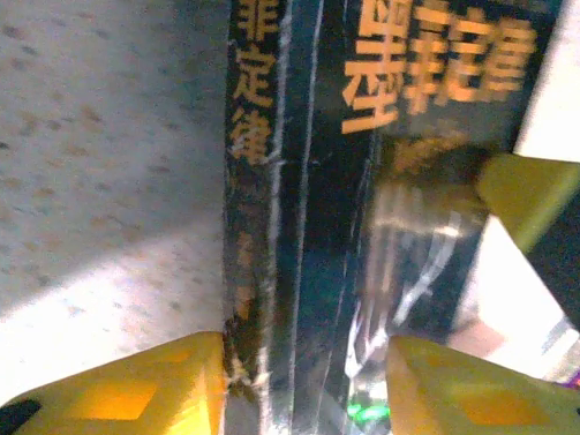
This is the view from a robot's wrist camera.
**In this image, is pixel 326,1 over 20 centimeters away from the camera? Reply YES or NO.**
NO

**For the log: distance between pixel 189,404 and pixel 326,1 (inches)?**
Roughly 2.6 inches.

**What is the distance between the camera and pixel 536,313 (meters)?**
Somewhere near 0.363 meters.

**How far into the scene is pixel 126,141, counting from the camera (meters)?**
About 0.096 meters.

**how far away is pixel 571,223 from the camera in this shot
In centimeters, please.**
I'd estimate 13.9 centimeters.

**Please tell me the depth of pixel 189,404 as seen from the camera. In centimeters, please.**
Looks like 6.9 centimeters.

